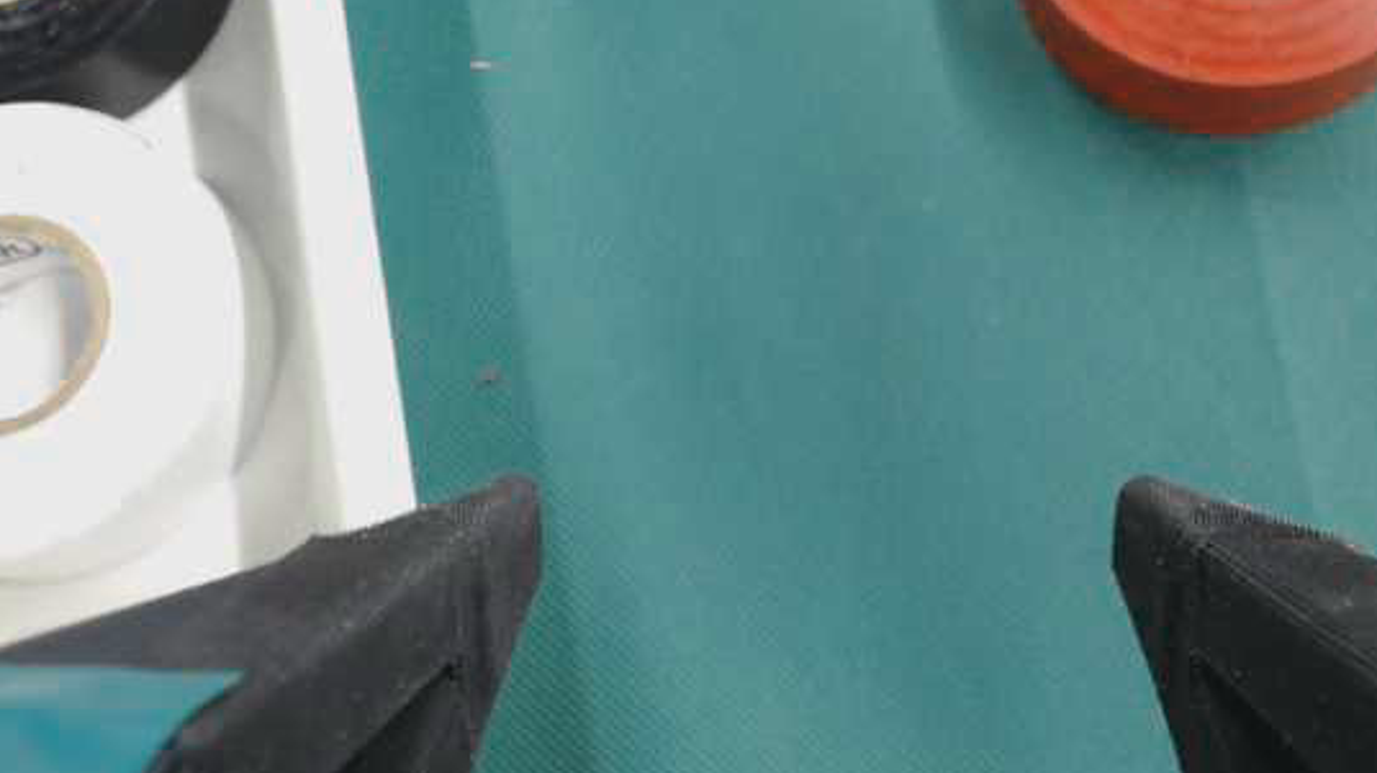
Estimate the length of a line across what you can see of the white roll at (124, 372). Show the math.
Actual size ≈ 6.9 cm
Endpoints: (124, 127), (124, 558)
Apparent size = 558 − 127 = 431 px
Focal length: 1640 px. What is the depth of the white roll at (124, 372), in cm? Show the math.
Depth = focal length × actual size ÷ apparent size = 1640 × 6.9 ÷ 431 = 26.3 cm
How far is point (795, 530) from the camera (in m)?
0.258
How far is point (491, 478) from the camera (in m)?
0.264
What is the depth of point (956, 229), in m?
0.267
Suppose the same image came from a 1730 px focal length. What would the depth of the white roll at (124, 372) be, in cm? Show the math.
Depth = focal length × actual size ÷ apparent size = 1730 × 6.9 ÷ 431 = 27.7 cm
